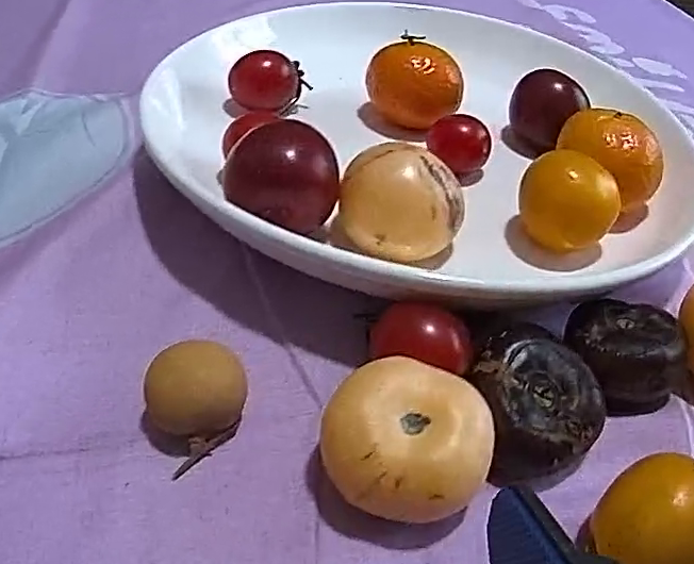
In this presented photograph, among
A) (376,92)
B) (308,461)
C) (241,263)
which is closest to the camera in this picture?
(308,461)

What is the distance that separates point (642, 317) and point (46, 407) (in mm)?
199

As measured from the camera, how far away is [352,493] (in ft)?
0.522

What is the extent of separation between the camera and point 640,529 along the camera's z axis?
0.471 feet

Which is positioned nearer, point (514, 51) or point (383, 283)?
point (383, 283)

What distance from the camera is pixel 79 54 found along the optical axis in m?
0.400

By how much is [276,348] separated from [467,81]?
0.226m

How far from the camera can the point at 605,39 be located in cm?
50.0

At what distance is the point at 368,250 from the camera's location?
231 mm

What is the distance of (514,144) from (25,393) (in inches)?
9.78

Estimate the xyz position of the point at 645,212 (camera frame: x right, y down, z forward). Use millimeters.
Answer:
(135, -32, 272)

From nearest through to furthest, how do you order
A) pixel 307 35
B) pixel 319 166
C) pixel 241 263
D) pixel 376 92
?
pixel 319 166 → pixel 241 263 → pixel 376 92 → pixel 307 35

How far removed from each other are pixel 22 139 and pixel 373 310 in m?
0.216

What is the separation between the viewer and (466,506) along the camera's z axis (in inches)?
6.90

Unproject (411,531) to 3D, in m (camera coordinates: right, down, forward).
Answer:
(0.019, 0.067, 0.169)

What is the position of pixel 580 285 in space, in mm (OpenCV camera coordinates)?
(73, 1, 195)

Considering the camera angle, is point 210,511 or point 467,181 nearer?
point 210,511

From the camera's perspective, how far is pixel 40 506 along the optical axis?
162mm

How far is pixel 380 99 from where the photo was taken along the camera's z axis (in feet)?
1.004

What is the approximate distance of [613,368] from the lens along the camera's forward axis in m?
0.194

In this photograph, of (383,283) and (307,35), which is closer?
(383,283)

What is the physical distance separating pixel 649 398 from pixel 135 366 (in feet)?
0.556

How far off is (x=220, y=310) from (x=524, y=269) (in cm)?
11.4
